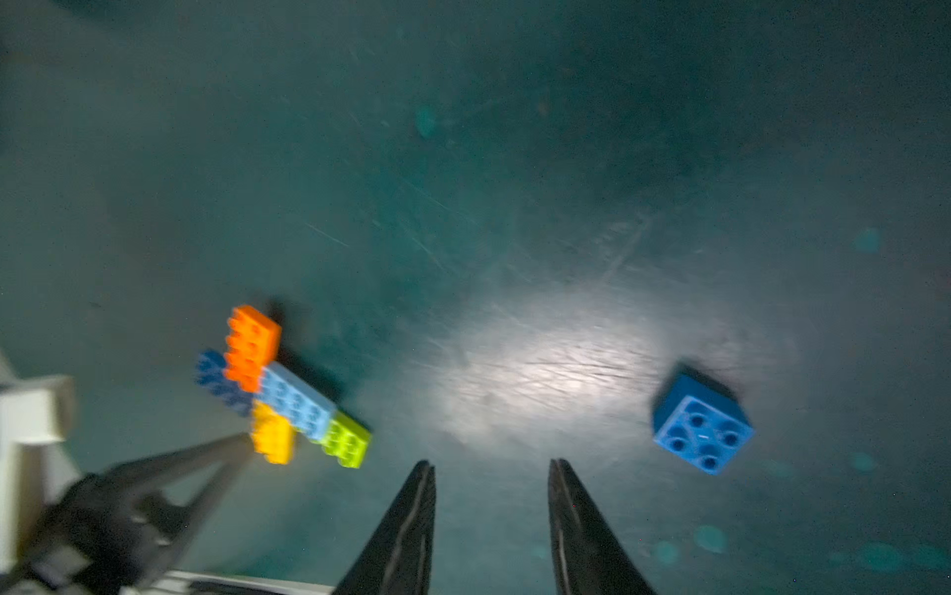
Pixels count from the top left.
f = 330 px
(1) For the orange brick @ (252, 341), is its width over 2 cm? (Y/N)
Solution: Y.
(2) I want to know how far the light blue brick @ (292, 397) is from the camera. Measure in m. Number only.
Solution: 0.261
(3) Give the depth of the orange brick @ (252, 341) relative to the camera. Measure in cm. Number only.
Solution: 26.0
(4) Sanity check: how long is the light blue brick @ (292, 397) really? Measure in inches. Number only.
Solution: 2.6
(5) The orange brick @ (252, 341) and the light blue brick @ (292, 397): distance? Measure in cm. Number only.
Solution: 5.1
